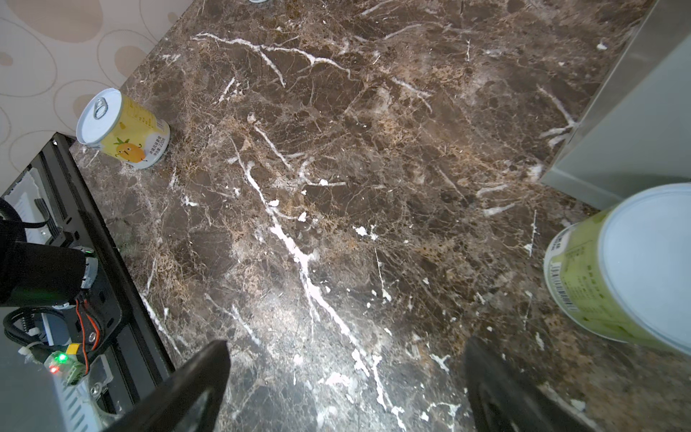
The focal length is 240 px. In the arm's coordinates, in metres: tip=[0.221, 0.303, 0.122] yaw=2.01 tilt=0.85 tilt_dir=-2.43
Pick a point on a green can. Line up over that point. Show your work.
Green can: at (628, 269)
Spot straight below the gripper: (384, 326)
Offset right in the image ≈ 0.128 m
Offset up in the image ≈ 0.030 m
Image right, in the arm's axes = (cos(yaw), sin(yaw)) = (cos(2.01), sin(2.01)) = (-0.425, 0.905)
Image up, in the arm's axes = (-sin(yaw), cos(yaw)) = (-0.905, -0.425)
Move = offset right × image right + offset up × image up = 0.128 × (-0.425, 0.905) + 0.030 × (-0.905, -0.425) = (-0.082, 0.103) m
New position = tip + move = (0.221, 0.303) + (-0.082, 0.103) = (0.139, 0.406) m
Distance to move = √((-0.082)² + 0.103²) = 0.132 m
Lined up before moving (within 0.02 m)? 0.132 ≥ 0.02, so no
